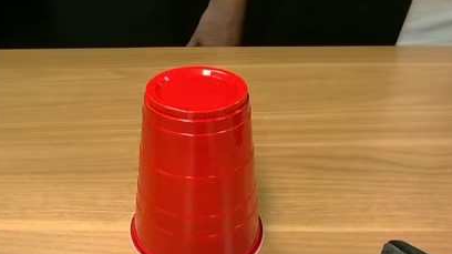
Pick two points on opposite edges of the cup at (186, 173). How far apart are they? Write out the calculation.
Actual size ≈ 7.2 cm
Edges: (139, 173), (254, 173)
Size in pixels = 254 − 139 = 115 px
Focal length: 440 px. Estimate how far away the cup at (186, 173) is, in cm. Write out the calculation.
Depth = focal length × actual size / size in pixels = 440 × 7.2 / 115 = 27.5 cm
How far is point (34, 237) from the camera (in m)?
0.31
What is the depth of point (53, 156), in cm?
40.0
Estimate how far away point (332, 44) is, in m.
0.66
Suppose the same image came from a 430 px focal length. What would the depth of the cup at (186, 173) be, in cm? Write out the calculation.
Depth = focal length × actual size / size in pixels = 430 × 7.2 / 115 = 26.9 cm
